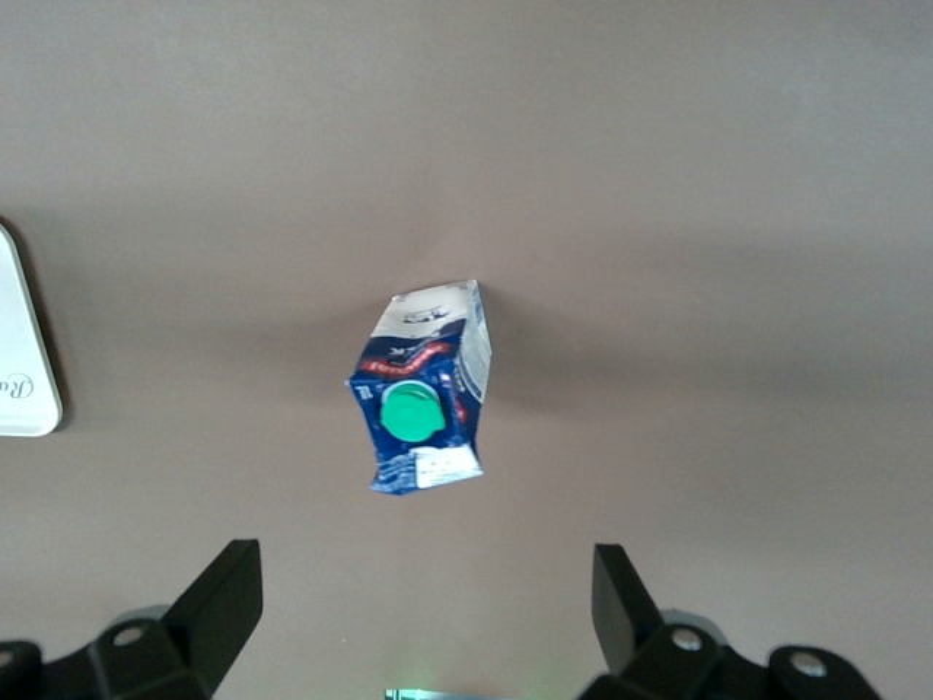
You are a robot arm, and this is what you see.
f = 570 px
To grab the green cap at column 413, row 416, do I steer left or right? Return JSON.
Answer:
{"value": "left"}
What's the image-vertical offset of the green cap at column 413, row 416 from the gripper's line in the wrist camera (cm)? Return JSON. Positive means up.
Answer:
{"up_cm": 0.6}
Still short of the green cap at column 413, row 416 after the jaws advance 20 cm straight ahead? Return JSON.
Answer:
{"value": false}
